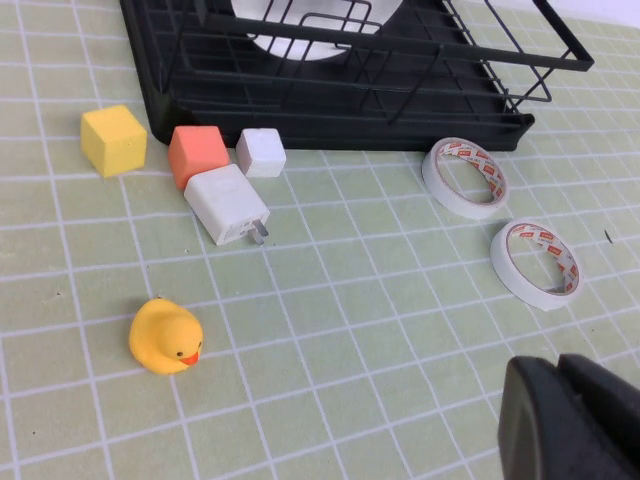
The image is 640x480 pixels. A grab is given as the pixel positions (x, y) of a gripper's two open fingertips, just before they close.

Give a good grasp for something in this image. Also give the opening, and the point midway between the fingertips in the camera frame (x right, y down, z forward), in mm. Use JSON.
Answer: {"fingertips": [[474, 252], [519, 254]], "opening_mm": 53, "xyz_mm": [174, 6, 581]}

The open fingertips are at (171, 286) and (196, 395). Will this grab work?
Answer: Yes

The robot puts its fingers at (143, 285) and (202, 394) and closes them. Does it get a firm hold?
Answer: Yes

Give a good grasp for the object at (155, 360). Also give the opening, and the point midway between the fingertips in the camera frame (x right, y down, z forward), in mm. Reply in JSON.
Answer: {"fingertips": [[132, 299], [193, 387]], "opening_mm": 73, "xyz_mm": [-101, 62, 398]}

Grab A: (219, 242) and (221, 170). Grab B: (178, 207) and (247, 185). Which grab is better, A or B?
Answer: B

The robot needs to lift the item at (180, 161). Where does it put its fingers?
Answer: [[172, 213], [258, 187]]

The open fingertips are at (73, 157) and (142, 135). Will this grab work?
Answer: Yes

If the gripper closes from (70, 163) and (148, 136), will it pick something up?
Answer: Yes

